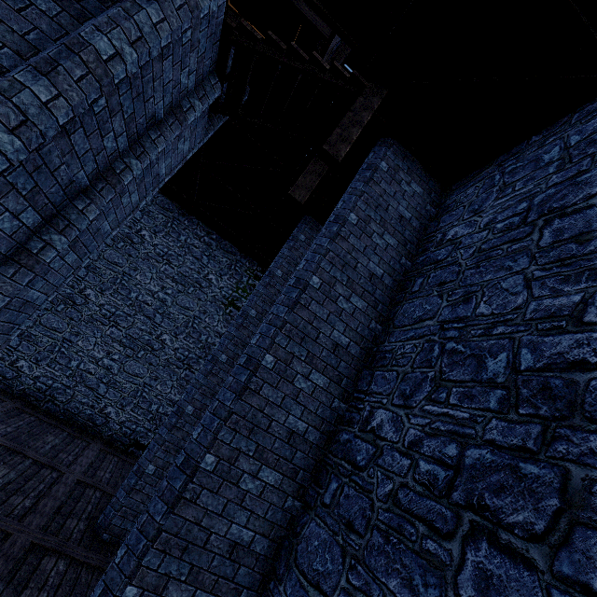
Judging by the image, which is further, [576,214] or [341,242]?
[341,242]

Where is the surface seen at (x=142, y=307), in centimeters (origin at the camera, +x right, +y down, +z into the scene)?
(-685, 39, 1309)

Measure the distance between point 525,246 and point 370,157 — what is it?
142 inches

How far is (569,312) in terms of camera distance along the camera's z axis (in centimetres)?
279

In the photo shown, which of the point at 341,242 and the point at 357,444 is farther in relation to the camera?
the point at 341,242

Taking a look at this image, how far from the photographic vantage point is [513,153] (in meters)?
5.26

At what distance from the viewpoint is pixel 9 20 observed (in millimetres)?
2934

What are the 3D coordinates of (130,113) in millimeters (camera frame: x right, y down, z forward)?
(-2089, -2297, 3703)

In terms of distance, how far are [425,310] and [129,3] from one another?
513 cm

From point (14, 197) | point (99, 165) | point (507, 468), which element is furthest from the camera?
point (99, 165)

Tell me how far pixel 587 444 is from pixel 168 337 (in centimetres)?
1367

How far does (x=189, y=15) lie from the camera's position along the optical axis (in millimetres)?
3484

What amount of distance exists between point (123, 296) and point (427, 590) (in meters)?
13.8

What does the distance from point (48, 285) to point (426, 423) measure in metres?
5.73

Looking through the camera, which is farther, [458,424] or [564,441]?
[458,424]

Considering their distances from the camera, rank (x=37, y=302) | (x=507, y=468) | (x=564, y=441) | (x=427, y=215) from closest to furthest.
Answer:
(x=564, y=441), (x=507, y=468), (x=37, y=302), (x=427, y=215)

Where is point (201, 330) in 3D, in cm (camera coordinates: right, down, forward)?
(-453, 150, 1388)

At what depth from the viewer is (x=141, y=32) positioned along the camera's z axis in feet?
10.3

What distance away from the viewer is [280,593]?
360 cm

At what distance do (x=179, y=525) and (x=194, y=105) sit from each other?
599cm

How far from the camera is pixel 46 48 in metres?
3.02

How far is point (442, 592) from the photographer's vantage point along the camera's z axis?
7.55ft

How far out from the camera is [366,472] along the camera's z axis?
364cm
